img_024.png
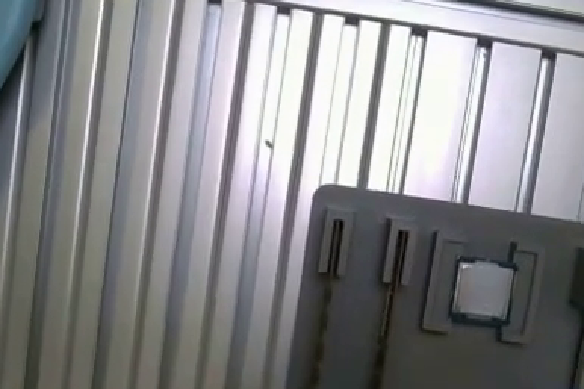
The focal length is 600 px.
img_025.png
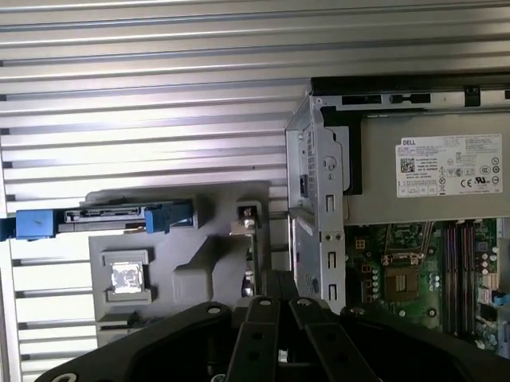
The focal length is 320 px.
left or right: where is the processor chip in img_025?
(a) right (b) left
(b) left
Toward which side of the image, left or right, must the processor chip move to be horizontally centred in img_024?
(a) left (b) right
(a) left
